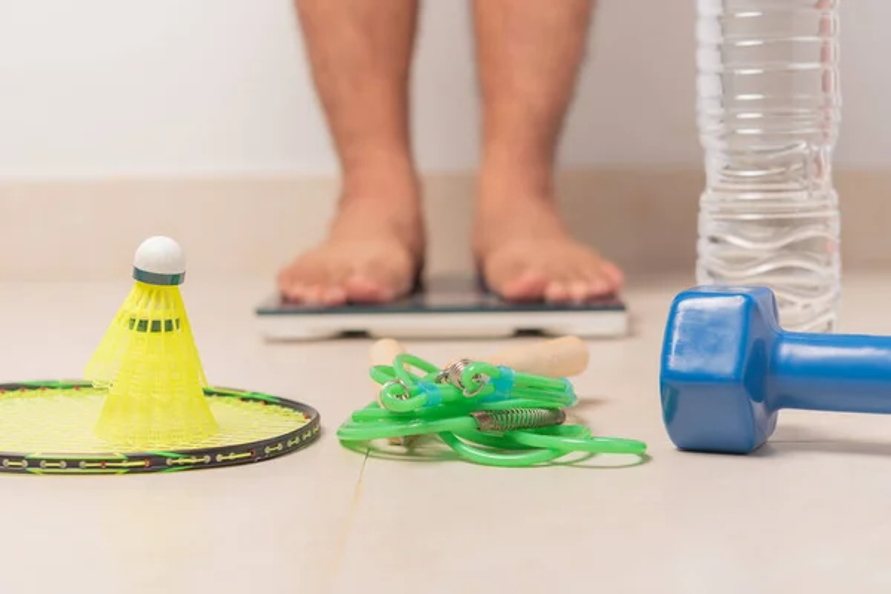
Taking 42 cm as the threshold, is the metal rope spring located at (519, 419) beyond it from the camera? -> Yes
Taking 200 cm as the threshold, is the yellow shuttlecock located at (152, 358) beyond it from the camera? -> No
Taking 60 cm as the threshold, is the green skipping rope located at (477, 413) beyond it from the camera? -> Yes
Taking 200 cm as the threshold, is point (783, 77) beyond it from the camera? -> No
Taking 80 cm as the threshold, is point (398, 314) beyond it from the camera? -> Yes
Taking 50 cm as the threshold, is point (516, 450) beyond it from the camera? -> Yes
